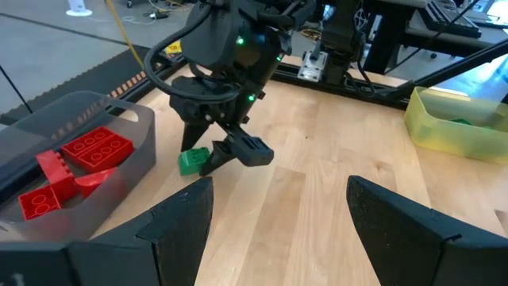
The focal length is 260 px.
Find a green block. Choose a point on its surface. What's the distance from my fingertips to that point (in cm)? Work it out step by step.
Where the fingertips would meet: pixel (279, 190), depth ≈ 11.0 cm
Green block: pixel (193, 158), depth ≈ 37.0 cm
Forward = object depth - fingertip depth = 37.0 - 11.0 = 26.0 cm
Right of the fingertips ≈ -10.0 cm
Down from the fingertips ≈ 0.0 cm
Straight-line distance = sqrt(forward^2 + right^2 + down^2) = sqrt(26.0^2 + (-10.0)^2 + 0.0^2) = 27.9 cm
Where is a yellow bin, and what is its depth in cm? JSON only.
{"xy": [471, 137], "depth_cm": 44.4}
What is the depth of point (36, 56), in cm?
245.5
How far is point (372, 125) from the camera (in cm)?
52.1
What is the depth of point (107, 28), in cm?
313.3
